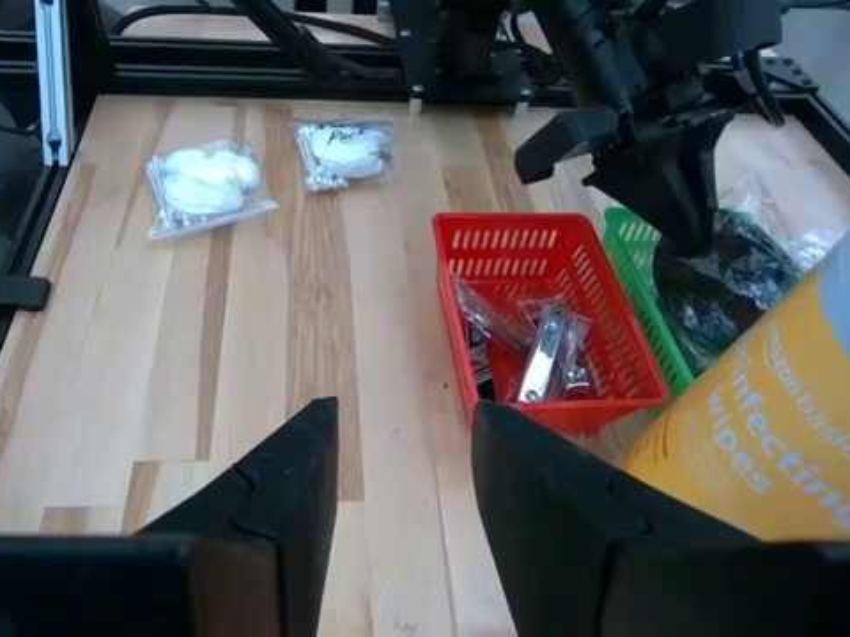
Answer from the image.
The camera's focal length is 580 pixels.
If the gripper pulled the yellow wipes cylinder at (x=781, y=445) sideways toward itself, which way would the yellow wipes cylinder at (x=781, y=445) slide, right or left, from the camera's view? -> left
With pixel x increasing to the right, is the image centre's x minus the green tray at (x=631, y=237)'s x-coordinate positive or negative? -> negative
